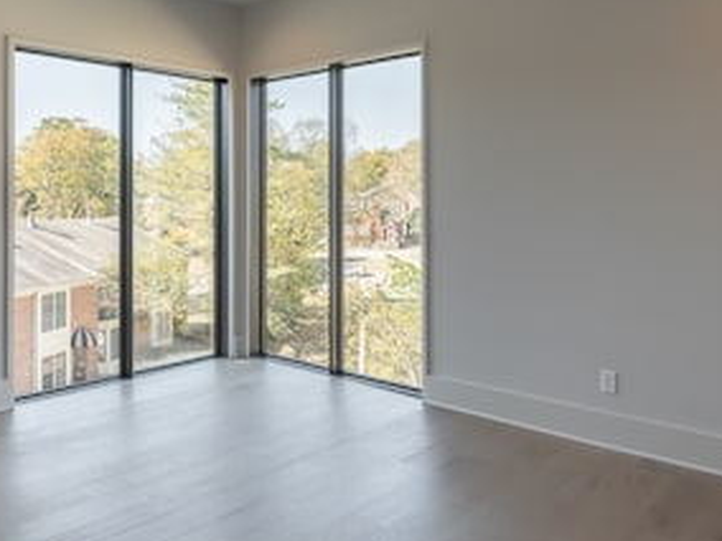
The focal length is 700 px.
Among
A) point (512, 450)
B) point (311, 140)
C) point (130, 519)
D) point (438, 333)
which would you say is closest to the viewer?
point (130, 519)

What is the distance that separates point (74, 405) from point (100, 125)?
194 cm

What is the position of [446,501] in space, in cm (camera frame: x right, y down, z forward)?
(36, 99, 322)

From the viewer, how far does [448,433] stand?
409cm

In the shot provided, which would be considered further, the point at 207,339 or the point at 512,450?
the point at 207,339

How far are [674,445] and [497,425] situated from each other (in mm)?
955

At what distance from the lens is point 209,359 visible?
5.80 metres

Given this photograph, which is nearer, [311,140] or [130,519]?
[130,519]

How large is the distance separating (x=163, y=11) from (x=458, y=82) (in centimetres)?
238

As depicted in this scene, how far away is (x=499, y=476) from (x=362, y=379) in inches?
70.8

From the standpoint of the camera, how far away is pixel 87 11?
4.57 meters

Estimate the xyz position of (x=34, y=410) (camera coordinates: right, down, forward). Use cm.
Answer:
(-204, 85, 438)

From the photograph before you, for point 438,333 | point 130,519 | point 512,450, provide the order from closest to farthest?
point 130,519, point 512,450, point 438,333

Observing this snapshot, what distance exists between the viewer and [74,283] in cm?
486

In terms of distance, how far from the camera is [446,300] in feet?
14.8

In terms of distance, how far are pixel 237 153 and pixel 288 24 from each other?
1.16 m

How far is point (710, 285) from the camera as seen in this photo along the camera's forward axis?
11.4 ft

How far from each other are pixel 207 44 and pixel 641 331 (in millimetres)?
3796

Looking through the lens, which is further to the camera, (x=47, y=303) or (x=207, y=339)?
(x=207, y=339)

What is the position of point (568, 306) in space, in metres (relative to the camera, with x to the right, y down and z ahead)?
(1.13, 0.18, 3.97)

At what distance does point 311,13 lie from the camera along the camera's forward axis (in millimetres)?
5093

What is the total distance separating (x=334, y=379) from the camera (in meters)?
5.21

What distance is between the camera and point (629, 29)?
11.8 feet
